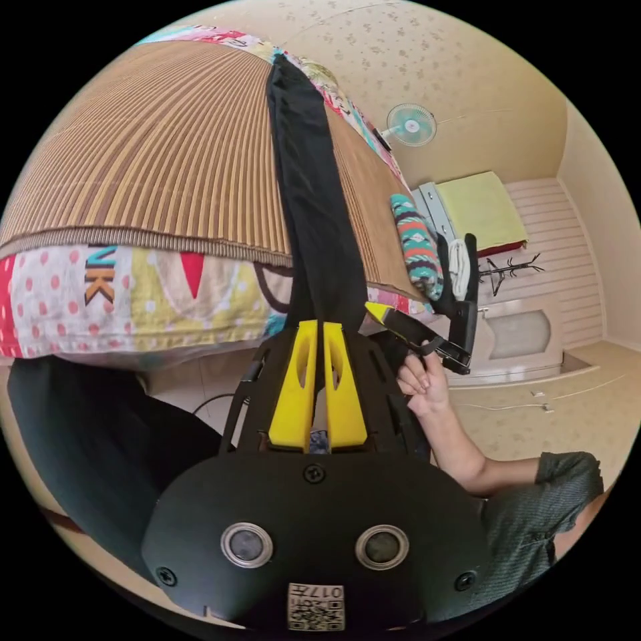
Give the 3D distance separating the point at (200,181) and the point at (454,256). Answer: approx 111.7 centimetres
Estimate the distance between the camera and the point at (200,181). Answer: Roughly 12.6 centimetres.
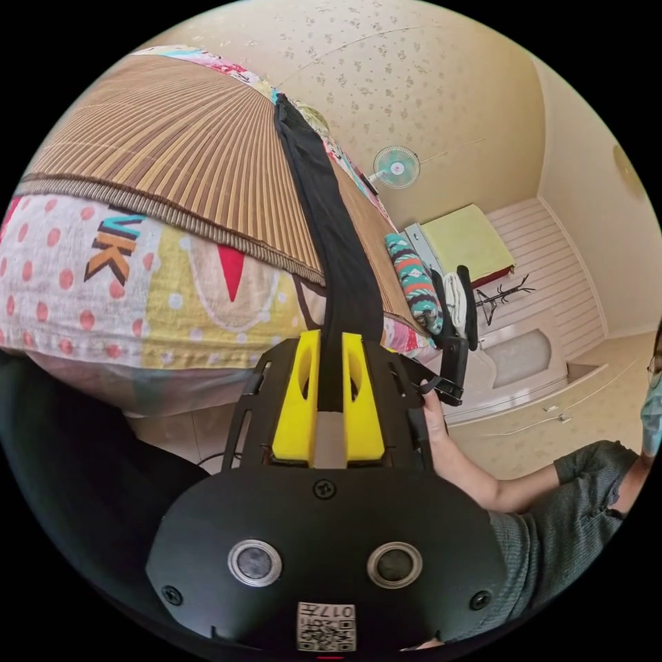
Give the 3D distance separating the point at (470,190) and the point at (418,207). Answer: approx 81.7 centimetres
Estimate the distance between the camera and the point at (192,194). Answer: Roughly 9.7 centimetres.
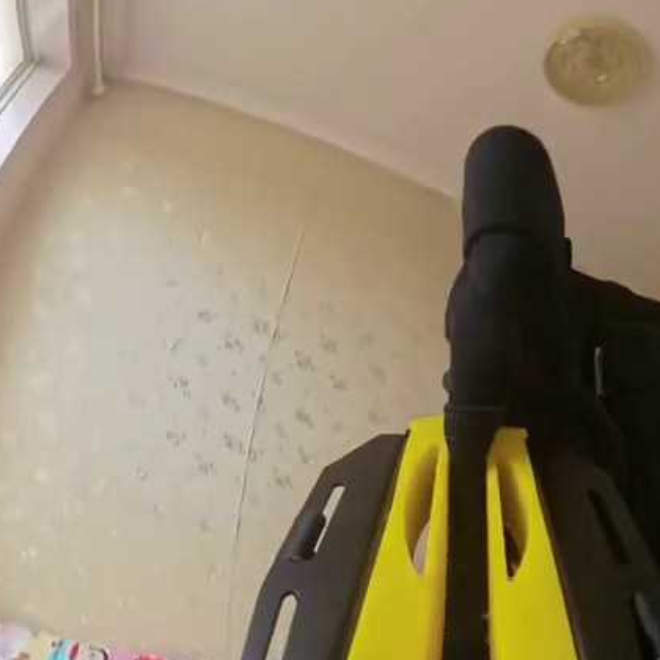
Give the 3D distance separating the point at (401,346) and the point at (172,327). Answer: approx 119.1 centimetres
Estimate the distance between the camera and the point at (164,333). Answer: Roughly 206.8 centimetres.
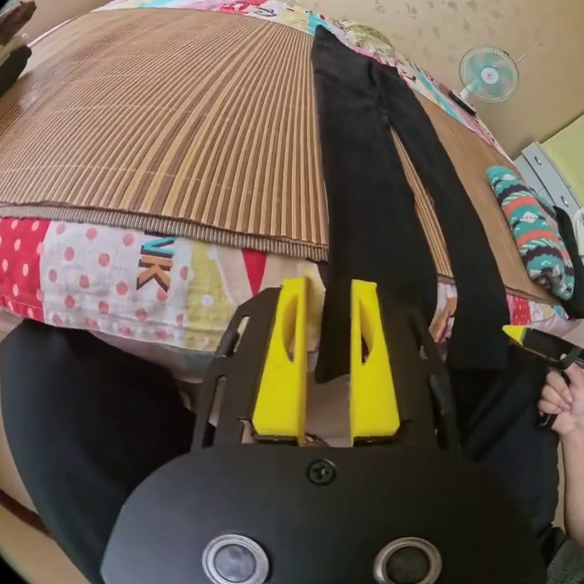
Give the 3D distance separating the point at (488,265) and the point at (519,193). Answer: approx 43.8 centimetres
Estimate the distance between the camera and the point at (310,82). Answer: Roughly 37.9 centimetres.
